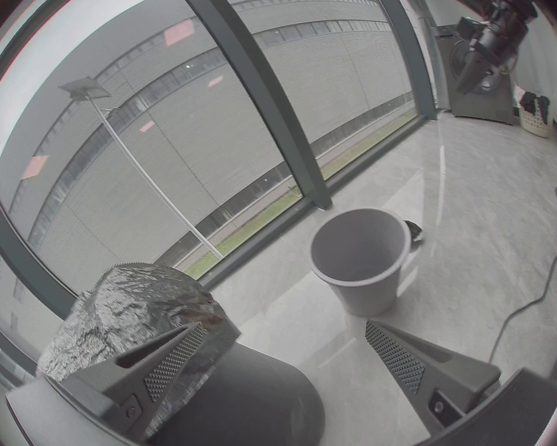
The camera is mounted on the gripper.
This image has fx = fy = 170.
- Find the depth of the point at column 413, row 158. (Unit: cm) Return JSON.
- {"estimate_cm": 87.3}
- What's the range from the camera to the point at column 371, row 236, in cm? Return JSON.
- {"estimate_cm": 43.9}
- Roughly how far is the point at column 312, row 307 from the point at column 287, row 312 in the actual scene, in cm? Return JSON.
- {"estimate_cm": 9.2}
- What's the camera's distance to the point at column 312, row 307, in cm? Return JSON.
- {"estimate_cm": 52.9}
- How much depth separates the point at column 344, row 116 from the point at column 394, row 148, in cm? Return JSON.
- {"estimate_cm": 16.6}
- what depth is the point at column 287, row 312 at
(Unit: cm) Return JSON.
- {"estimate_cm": 55.7}
